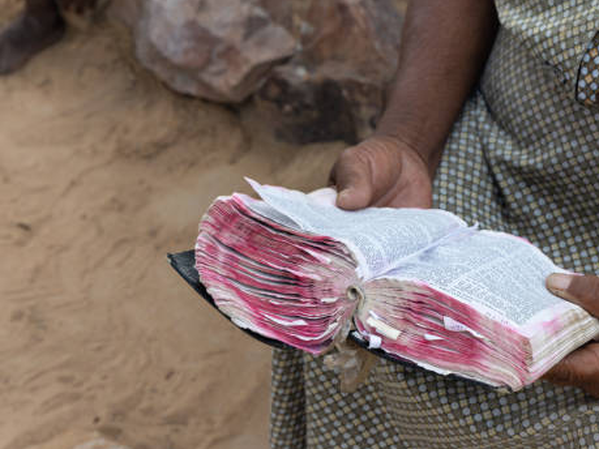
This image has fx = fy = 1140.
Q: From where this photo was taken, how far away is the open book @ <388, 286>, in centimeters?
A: 68.2 cm.
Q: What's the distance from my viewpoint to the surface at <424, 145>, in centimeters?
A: 93.4 cm.
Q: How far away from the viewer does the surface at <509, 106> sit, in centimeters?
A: 93.0 cm.
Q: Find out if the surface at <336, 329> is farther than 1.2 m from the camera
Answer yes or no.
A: No.
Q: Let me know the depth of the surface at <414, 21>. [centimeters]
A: 97.4 cm.
